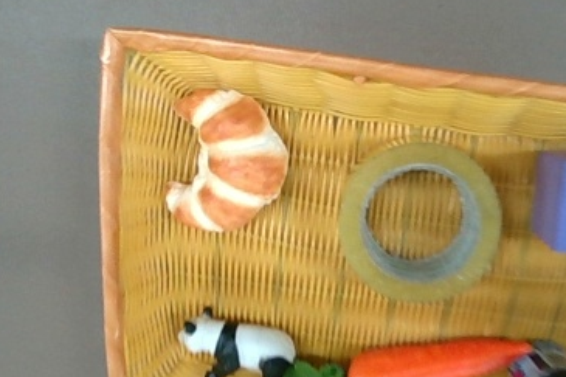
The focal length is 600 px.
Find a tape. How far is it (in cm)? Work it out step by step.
Pixel: (442, 275)
Edges: (338, 221), (500, 221)
Size in pixels = 500 - 338 = 162 px
True size ~ 10.9 cm
Distance from the camera = focal length * true size / size in pixels = 600 * 10.9 / 162 = 40.4 cm
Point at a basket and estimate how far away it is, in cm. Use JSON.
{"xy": [279, 272], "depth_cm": 47.1}
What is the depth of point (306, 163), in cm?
44.7
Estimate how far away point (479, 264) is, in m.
0.415
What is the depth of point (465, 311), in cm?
47.6
